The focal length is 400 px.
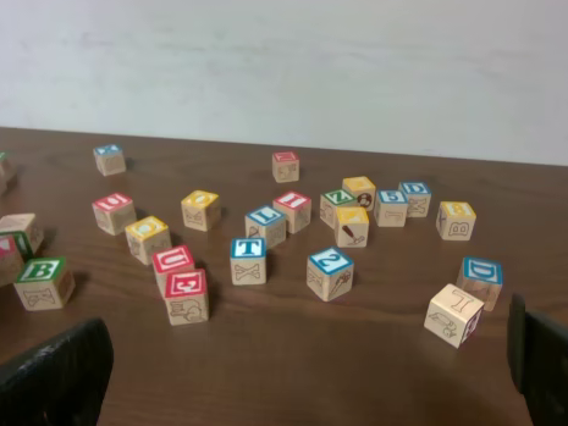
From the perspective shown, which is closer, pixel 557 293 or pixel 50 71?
pixel 557 293

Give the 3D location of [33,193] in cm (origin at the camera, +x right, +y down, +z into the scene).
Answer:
(-30.7, -2.4, 50.2)

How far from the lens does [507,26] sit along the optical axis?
492 millimetres

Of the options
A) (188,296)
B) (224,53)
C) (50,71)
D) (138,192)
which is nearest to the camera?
(188,296)

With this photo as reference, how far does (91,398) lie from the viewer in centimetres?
8.7

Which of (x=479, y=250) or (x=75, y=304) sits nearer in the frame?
(x=75, y=304)

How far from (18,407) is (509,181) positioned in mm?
589

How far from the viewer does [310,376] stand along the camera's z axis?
27.8 cm

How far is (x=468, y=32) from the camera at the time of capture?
50.4 cm

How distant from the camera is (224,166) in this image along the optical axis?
56.5cm

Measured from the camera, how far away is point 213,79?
59.3cm

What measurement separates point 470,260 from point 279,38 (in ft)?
1.29

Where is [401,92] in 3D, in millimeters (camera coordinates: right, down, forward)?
(168, -173, 556)

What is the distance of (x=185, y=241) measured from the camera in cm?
41.5

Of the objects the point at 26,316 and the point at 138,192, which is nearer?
the point at 26,316

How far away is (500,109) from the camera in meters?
0.54

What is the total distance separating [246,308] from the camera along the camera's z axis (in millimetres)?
335

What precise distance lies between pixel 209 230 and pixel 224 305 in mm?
115

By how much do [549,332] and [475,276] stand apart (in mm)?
259

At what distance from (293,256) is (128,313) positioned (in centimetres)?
15.4

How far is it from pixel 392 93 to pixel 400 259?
0.28 metres

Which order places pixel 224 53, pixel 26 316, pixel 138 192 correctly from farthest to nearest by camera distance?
pixel 224 53, pixel 138 192, pixel 26 316

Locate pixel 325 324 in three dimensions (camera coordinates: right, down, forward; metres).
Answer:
(0.034, 0.090, 0.319)
